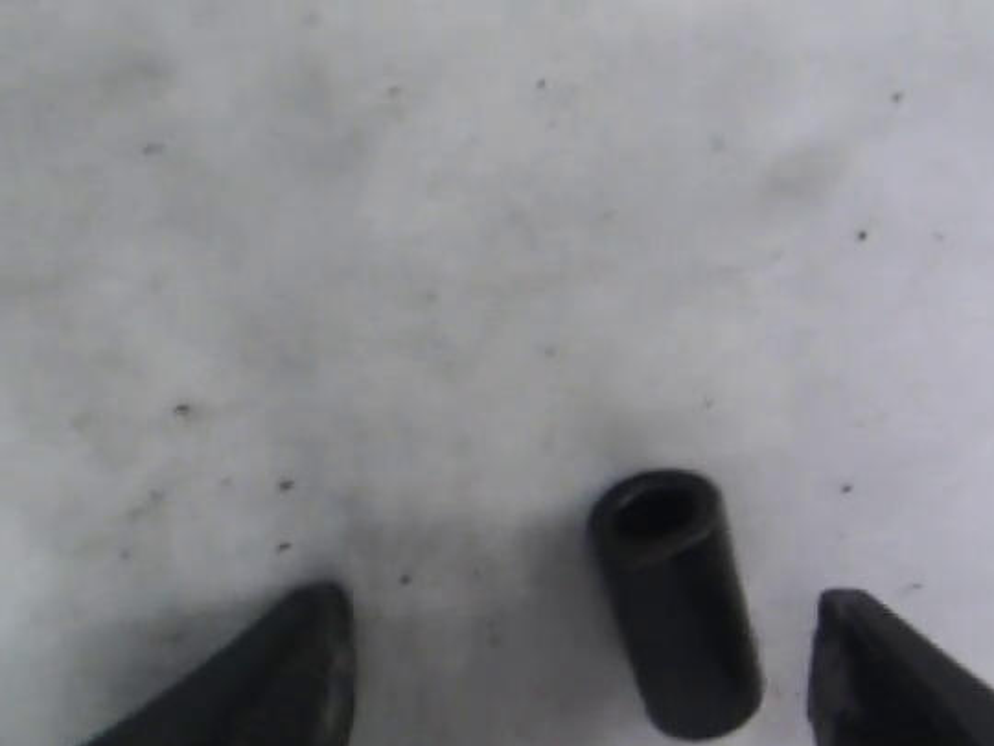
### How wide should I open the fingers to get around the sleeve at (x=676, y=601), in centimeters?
Probably around 1.9cm.

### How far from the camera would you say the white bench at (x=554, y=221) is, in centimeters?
It's 10.4cm away.

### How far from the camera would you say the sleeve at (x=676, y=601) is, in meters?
Around 0.120m.

